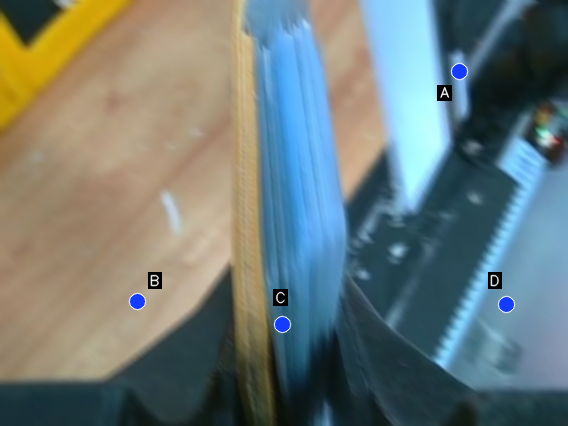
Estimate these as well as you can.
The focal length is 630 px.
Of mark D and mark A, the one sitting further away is mark D.
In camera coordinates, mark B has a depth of 18.5 inches.
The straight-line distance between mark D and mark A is 17.5 inches.
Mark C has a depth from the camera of 4.0 inches.
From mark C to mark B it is 15.3 inches.
